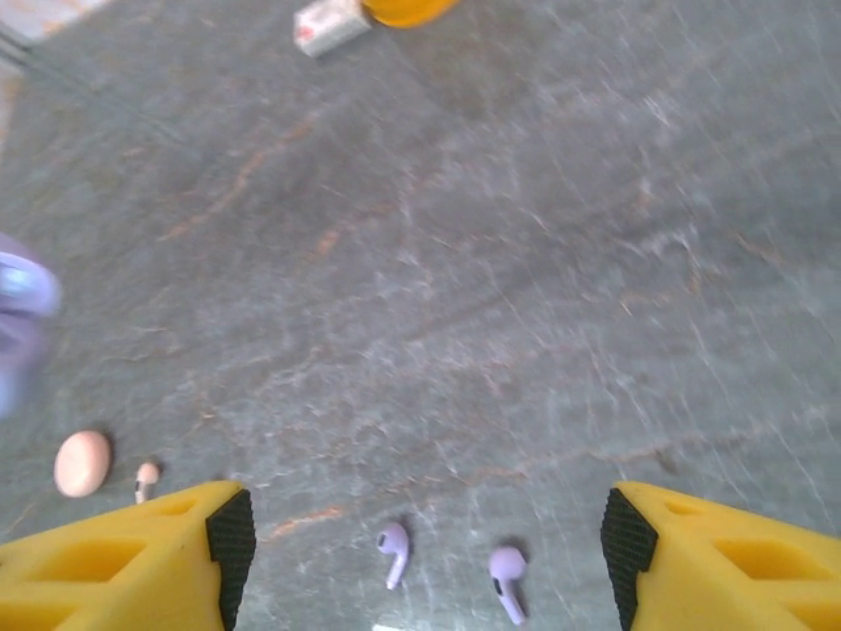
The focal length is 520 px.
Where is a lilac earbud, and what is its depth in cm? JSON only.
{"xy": [392, 542], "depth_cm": 25.8}
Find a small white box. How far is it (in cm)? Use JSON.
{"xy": [329, 23], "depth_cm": 36.9}
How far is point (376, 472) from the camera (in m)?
0.285
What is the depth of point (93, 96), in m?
0.554
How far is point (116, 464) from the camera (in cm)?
39.5
